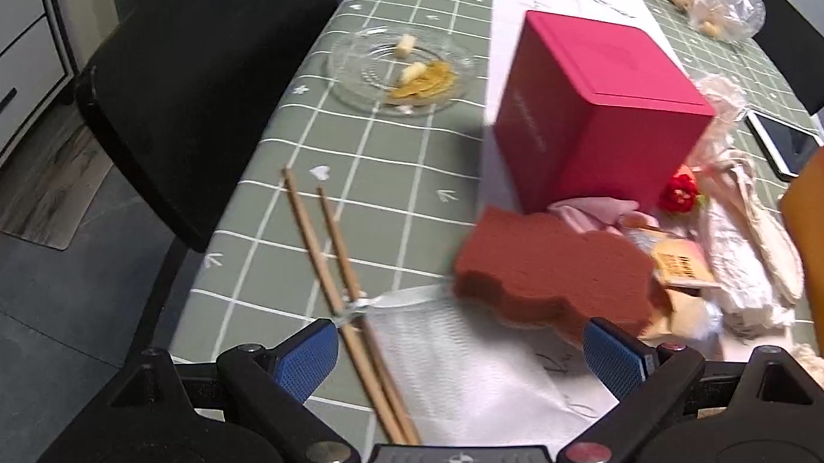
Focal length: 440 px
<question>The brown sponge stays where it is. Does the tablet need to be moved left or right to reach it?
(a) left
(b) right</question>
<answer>(a)</answer>
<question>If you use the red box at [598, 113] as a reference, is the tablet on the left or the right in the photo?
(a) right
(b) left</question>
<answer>(a)</answer>
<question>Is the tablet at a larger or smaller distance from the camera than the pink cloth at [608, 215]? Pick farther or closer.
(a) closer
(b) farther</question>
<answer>(b)</answer>
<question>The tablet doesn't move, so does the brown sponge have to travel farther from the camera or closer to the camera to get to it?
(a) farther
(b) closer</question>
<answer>(a)</answer>
